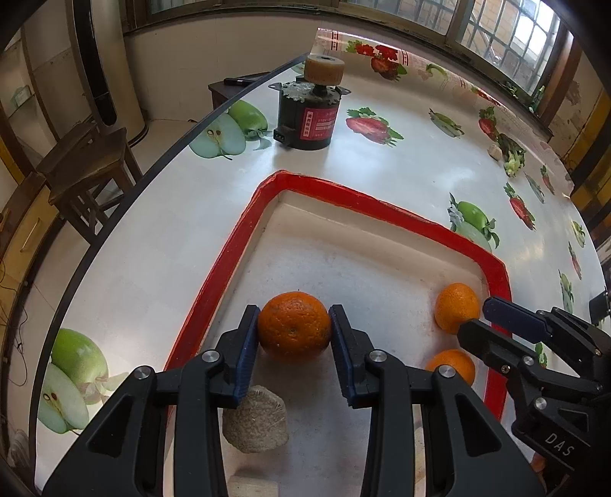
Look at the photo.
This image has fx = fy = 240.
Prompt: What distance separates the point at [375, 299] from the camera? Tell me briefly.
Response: Close to 143 mm.

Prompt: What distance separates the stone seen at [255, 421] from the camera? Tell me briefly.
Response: Around 82 mm.

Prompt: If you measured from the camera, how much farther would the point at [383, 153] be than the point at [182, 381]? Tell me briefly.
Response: Around 163 mm, I think.

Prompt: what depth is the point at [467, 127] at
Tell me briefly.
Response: Close to 325 mm.

